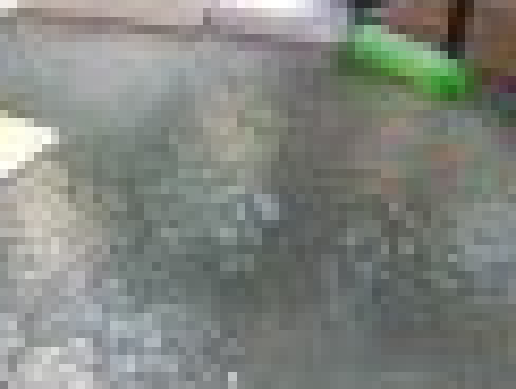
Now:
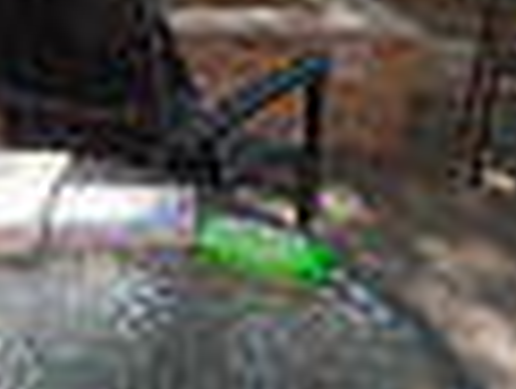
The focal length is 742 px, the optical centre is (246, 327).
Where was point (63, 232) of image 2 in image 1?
[225, 15]
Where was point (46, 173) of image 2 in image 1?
out of view
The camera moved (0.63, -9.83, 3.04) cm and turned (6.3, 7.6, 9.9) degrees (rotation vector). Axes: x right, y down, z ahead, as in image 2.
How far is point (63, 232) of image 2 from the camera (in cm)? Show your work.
In image 1: (225, 15)
Lens distortion: too large to triangulate
Depth ≈ 52.1 cm
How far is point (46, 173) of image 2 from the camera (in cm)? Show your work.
In image 1: out of view, so can't triangulate
Depth ≈ 56.0 cm
